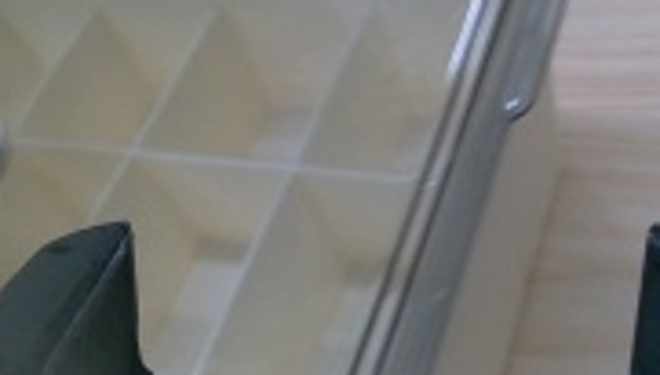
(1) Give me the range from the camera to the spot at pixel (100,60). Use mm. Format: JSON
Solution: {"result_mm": 292}
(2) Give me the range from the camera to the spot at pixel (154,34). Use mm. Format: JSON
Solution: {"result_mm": 288}
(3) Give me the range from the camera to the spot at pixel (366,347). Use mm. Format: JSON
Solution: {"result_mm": 138}
